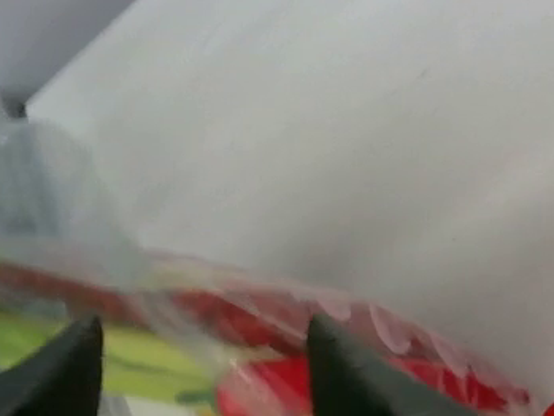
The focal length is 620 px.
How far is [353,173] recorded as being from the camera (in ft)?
1.523

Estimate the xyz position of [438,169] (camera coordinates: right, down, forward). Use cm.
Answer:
(10.6, -2.5, 43.3)

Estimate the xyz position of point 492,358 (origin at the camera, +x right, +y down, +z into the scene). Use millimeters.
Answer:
(123, 87, 364)

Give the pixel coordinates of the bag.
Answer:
(10,207)

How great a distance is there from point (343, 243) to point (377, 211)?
0.103 ft

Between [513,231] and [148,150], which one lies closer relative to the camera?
[513,231]

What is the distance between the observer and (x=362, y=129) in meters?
0.477

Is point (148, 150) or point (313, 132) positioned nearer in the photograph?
point (313, 132)

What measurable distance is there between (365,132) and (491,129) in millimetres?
88

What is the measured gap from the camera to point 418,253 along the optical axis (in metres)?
0.414

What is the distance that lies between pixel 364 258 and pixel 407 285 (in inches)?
1.44

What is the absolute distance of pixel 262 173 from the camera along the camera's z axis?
506mm

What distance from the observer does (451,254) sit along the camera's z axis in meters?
0.403

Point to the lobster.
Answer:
(262, 321)

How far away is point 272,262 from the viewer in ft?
1.526

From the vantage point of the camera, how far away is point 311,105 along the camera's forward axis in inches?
20.07

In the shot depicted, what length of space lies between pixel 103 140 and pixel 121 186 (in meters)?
0.070

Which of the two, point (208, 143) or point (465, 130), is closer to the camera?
point (465, 130)

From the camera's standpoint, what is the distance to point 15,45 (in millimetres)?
694
